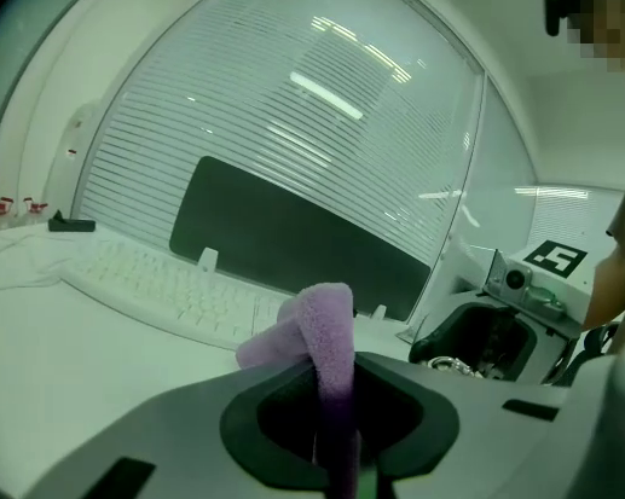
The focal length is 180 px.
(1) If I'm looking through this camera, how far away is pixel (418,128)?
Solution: 56.9 cm
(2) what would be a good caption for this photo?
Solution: a robot gripper holds a fuzzy purple cloth over a white desk with a keyboard on it.
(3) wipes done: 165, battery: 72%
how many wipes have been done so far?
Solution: 165 wipes
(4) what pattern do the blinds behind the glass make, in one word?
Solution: stripes
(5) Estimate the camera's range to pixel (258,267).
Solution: 45.8 cm
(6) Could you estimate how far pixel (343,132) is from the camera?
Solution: 50.5 cm
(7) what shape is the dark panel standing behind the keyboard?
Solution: a long rectangle with rounded corners
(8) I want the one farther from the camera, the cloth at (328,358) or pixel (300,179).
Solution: Pixel (300,179)
